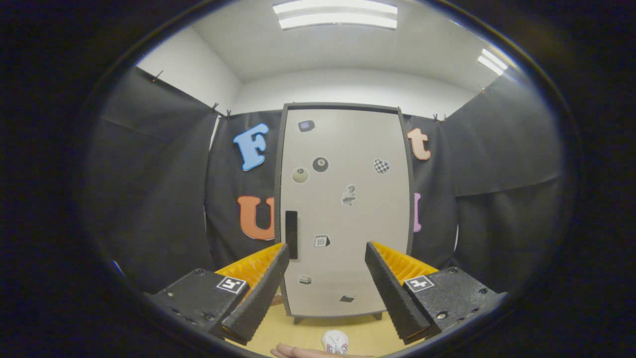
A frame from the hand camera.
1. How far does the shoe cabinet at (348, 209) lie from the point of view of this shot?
About 0.436 meters.
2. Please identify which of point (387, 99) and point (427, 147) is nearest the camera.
Point (427, 147).
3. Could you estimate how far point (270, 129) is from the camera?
About 1.063 meters.
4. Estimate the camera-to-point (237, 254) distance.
About 0.846 meters.
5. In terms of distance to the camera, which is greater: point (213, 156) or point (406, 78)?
Point (406, 78).
